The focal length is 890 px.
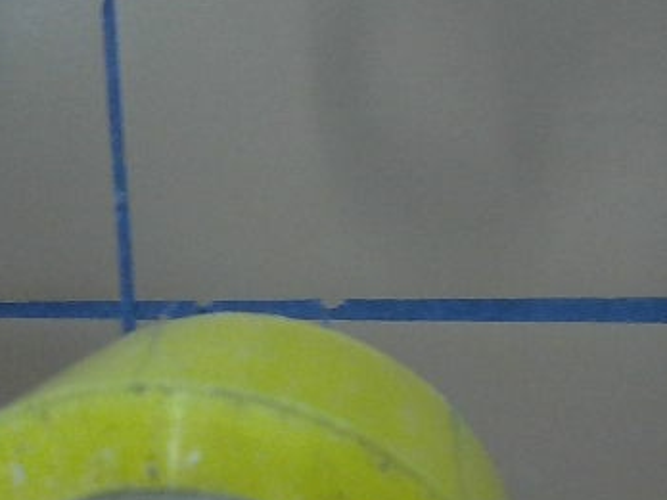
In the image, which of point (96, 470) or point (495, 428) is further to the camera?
point (495, 428)

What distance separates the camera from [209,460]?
0.346 feet

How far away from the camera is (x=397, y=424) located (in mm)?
116

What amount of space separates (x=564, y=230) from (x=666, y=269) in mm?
43

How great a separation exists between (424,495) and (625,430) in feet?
0.879

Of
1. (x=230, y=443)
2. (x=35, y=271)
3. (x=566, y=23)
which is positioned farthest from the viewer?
(x=35, y=271)

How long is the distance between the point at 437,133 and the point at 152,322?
19.3 centimetres

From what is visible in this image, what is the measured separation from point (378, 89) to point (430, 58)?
1.16 inches

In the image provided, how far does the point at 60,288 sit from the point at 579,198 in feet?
1.015

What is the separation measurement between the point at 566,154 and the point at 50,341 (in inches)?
12.73

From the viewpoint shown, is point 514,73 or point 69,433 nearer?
point 69,433

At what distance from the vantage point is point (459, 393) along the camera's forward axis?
0.388 metres

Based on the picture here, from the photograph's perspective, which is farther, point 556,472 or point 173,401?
point 556,472

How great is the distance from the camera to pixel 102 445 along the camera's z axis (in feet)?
0.351

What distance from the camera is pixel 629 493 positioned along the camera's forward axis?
1.146 ft

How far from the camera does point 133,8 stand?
0.484m

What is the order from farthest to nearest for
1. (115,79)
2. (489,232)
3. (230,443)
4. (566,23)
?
1. (115,79)
2. (489,232)
3. (566,23)
4. (230,443)

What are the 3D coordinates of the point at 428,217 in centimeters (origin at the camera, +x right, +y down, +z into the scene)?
(4.2, -1.4, 39.2)

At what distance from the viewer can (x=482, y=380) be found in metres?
0.382

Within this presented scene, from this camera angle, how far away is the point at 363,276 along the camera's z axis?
413mm

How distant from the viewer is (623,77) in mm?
341

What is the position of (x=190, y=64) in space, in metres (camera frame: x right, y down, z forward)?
(-0.074, -0.097, 0.464)

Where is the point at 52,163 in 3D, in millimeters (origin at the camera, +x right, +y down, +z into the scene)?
(-160, -50, 524)
